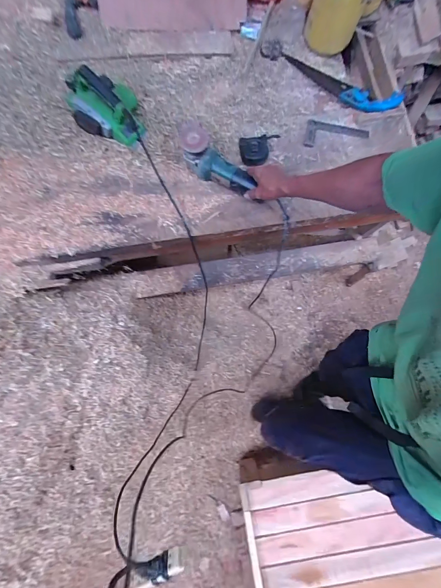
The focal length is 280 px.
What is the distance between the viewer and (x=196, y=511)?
123.1cm

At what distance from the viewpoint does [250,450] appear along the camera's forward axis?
1.31 m

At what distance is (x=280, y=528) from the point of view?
92.4cm

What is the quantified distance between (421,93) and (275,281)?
1.09m

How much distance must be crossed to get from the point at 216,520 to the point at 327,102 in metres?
1.69

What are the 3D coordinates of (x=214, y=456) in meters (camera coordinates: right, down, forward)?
(-0.028, 0.739, 1.282)

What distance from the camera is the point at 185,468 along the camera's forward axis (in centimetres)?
125.4

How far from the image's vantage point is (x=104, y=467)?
107.6 centimetres

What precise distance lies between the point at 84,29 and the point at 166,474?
1.63 meters

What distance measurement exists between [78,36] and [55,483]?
143.3cm

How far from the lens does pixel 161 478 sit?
1.22 m

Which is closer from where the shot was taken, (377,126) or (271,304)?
(377,126)

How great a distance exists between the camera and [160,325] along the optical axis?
1.24m

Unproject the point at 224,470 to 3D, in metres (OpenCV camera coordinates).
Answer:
(0.017, 0.800, 1.276)

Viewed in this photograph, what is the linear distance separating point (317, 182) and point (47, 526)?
1331 mm

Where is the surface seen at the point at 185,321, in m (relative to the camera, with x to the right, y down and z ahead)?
(-0.169, 0.134, 1.361)

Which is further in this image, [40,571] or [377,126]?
[40,571]

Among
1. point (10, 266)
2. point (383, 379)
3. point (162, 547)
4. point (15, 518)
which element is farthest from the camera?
point (162, 547)

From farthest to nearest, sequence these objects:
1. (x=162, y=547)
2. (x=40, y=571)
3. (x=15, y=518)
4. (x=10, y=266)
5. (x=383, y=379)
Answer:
(x=162, y=547)
(x=40, y=571)
(x=15, y=518)
(x=10, y=266)
(x=383, y=379)

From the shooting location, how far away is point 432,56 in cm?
105.9

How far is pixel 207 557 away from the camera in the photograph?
3.892ft

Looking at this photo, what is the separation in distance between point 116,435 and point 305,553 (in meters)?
0.74

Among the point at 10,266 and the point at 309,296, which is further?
the point at 309,296
